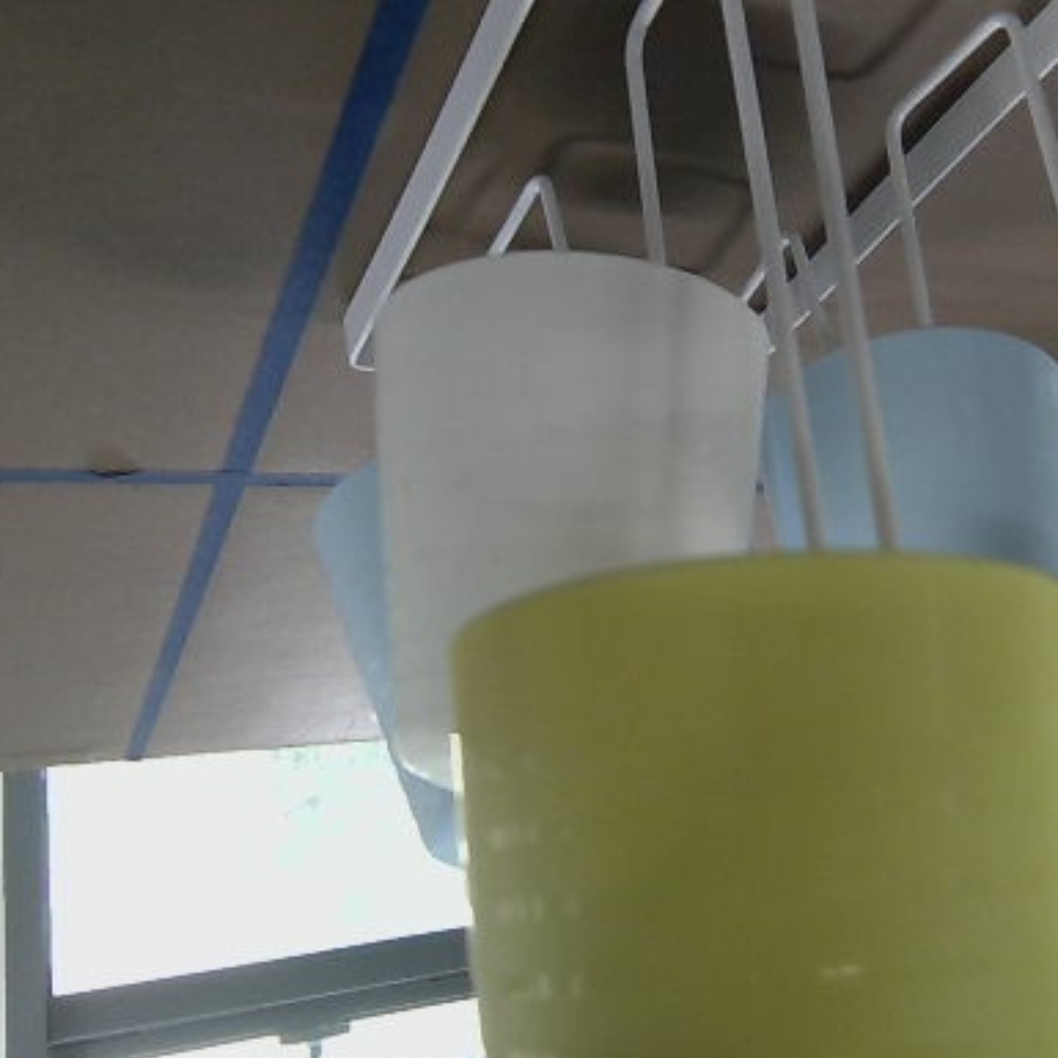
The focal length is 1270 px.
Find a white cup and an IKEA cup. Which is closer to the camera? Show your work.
White cup: at (570, 397), depth ~ 20.2 cm
IKEA cup: at (790, 850), depth ~ 10.5 cm
Compare the depths: 10.5 < 20.2
Answer: IKEA cup
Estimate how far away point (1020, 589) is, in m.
0.118
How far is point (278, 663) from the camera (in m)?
0.649
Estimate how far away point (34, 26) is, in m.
0.248
